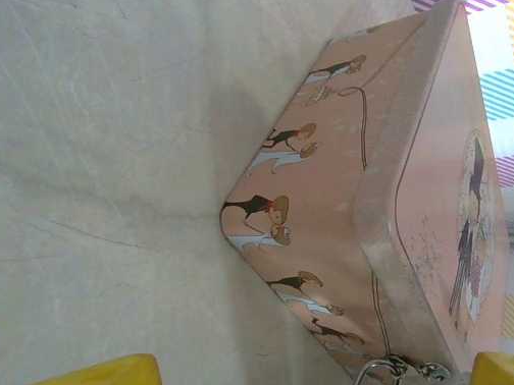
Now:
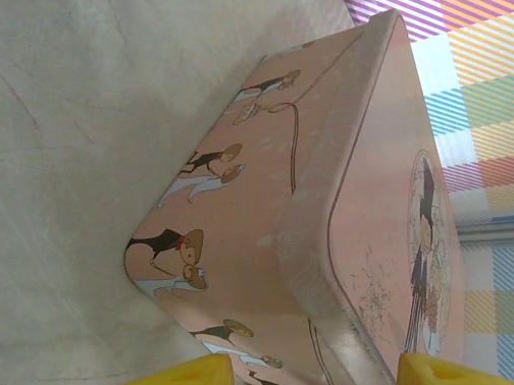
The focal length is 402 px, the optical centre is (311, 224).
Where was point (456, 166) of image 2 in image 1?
[506, 158]
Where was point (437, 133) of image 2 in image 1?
[488, 118]
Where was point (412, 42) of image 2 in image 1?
[468, 16]
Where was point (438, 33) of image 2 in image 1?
[495, 4]
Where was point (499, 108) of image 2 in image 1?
out of view
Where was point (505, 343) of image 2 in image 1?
out of view
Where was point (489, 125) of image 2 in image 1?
out of view
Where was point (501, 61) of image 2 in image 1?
out of view
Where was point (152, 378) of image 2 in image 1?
on the gripper
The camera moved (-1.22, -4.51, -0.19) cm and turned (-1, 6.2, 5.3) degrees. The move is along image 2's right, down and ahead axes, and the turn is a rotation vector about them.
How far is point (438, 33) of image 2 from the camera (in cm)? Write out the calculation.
Same point in image 1: (495, 4)
Lens distortion: small
With the camera's turn undone = (495, 4) rotated by (1, -6.2, -5.3) degrees = (426, -10)
Disparity in y = -10 - 33 = -43 px
Pixels from centre = -10 - 224 = -234 px
Depth = (focal length × move down - pixels from centre × move ahead) / disparity = (402 × (-4.51) - (-234) × (-0.19)) / (-43) = (-1813.02 - 44.46) / (-43) = -1857.48 / (-43) = 43.2 cm
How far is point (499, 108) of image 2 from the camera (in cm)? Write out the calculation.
Same point in image 1: out of view, so can't triangulate
Depth by eye ≈ 52.9 cm
